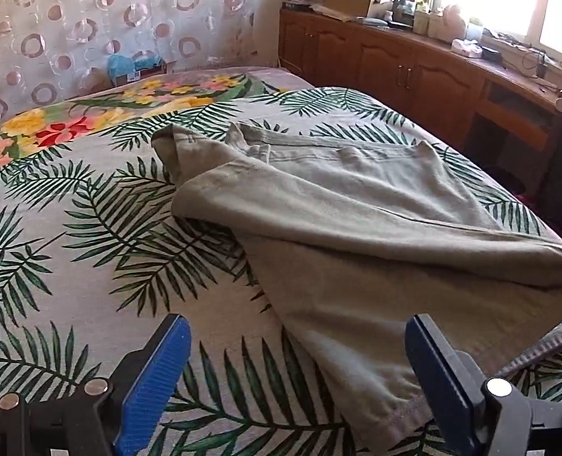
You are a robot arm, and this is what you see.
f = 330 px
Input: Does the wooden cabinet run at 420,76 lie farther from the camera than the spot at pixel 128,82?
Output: No
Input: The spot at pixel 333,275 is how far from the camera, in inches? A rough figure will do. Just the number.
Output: 8
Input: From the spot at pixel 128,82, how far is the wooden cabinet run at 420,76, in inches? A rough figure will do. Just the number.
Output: 58
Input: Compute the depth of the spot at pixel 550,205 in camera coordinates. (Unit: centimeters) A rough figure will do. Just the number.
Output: 59
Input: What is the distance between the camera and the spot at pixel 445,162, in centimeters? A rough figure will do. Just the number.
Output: 32
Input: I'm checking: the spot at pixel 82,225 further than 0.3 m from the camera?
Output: No
